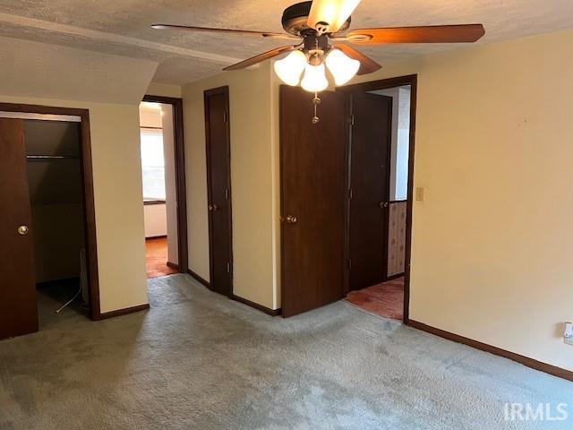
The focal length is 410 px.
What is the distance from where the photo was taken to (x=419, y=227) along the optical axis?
11.0 feet

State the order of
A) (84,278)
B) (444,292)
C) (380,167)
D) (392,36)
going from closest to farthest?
(392,36), (444,292), (84,278), (380,167)

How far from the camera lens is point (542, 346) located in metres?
2.73

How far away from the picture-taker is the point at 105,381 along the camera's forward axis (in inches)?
103

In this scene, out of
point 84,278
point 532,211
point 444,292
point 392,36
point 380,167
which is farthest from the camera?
point 380,167

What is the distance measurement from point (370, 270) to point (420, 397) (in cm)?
213

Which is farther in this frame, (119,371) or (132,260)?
(132,260)

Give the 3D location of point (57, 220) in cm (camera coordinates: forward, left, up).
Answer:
(457, 253, -6)

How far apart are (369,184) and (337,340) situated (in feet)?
5.92

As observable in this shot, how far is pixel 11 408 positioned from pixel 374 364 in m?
2.22

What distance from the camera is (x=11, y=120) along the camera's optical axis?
3.08 metres

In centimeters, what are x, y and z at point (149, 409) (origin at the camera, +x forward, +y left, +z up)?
(232, 77, -109)

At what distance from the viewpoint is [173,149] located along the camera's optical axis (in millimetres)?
4801

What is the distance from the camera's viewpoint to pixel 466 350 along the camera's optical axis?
3021 millimetres

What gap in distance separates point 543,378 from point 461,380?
1.75 ft

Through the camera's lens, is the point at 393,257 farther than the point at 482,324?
Yes

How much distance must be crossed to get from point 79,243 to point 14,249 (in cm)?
156

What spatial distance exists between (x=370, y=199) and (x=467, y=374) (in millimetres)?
2099

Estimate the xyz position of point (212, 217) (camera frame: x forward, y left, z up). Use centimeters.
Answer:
(435, 78, -2)

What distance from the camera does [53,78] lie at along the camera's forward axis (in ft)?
9.99

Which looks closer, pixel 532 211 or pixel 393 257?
pixel 532 211

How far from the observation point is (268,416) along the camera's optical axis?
7.41 feet

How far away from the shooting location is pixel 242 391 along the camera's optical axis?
2.49 meters
